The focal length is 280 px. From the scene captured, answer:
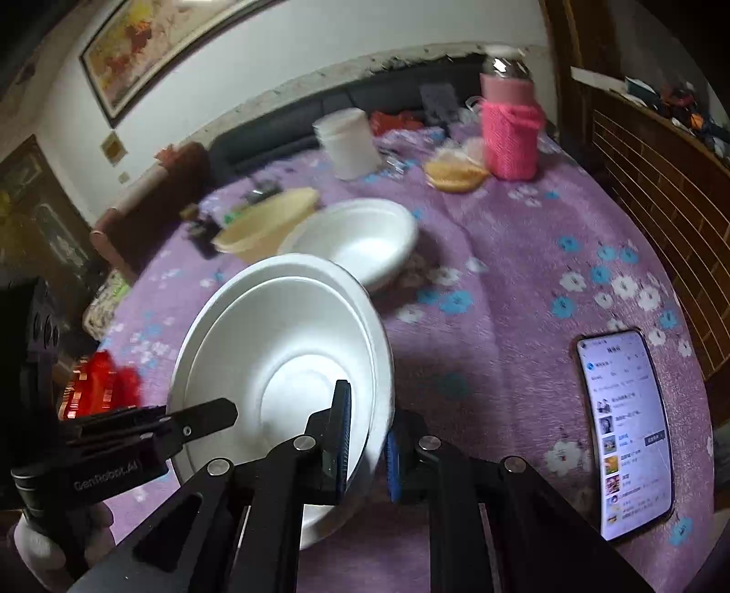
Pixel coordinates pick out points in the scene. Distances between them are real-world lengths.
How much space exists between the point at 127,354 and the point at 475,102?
1525mm

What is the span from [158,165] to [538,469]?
1.966 metres

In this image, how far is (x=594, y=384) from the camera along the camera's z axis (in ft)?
0.451

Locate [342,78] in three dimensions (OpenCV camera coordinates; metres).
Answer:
(-0.100, -1.297, 1.128)

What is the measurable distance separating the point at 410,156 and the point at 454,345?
1.176 ft

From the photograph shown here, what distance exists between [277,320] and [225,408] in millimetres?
63

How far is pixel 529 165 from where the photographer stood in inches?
10.90

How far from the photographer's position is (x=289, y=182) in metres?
0.492

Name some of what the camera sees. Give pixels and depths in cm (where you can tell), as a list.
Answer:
- lit phone (628, 434)
- pink-sleeved bottle (511, 132): 24.8 cm

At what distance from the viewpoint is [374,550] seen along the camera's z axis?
0.127 meters

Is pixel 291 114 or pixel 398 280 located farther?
pixel 291 114

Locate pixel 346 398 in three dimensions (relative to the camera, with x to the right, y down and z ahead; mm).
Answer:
(-6, 32, 104)

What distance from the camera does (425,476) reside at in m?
0.069

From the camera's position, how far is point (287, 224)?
0.282 metres

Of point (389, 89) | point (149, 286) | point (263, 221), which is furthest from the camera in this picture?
point (389, 89)

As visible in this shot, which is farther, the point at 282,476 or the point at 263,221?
the point at 263,221

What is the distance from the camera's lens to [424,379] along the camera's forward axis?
192mm

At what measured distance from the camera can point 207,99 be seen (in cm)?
119.2
